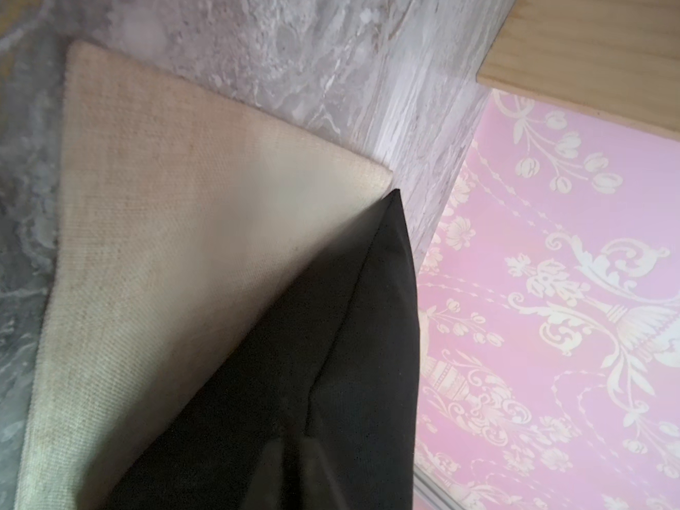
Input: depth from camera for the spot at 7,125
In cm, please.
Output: 7 centimetres.
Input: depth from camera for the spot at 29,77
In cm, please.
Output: 7 centimetres.
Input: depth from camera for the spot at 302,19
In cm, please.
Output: 13 centimetres.
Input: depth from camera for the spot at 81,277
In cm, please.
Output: 10 centimetres.
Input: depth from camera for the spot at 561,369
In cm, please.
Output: 55 centimetres.
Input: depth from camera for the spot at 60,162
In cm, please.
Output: 8 centimetres.
